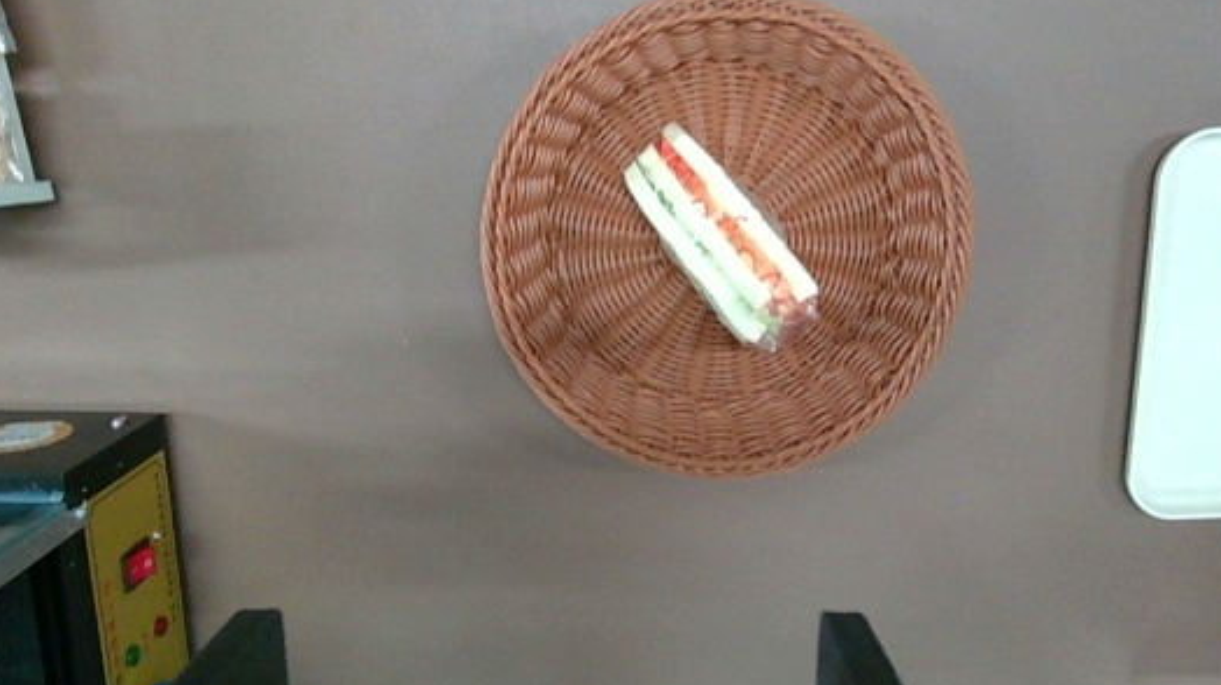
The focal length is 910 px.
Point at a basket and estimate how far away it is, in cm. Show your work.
Pixel: (802, 103)
Opposite edges: (483, 231), (970, 231)
Size in pixels = 970 - 483 = 487 px
Physical size ≈ 28.9 cm
Distance = focal length × physical size / size in pixels = 910 × 28.9 / 487 = 54.0 cm
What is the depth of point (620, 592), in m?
0.650
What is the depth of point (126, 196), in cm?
59.2
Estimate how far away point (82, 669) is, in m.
0.527
